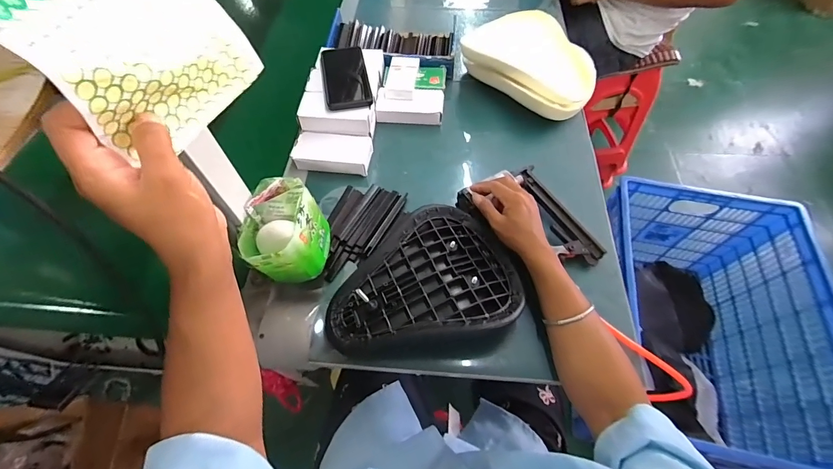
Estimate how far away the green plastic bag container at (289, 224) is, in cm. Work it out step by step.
Endpoints: (284, 177), (284, 282)
Actual span ≈ 13.2 cm
Span in pixels = 282 − 177 = 105 px
Focal length ≈ 360 px
Depth = focal length × actual span / span in pixels = 360 × 13.2 / 105 = 45.3 cm
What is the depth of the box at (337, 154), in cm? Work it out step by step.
Endpoints: (292, 148), (371, 157)
Actual span ≈ 13.6 cm
Span in pixels = √((371 − 292)² + (157 − 148)²) = 80 px
Depth = focal length × actual span / span in pixels = 360 × 13.6 / 80 = 61.2 cm
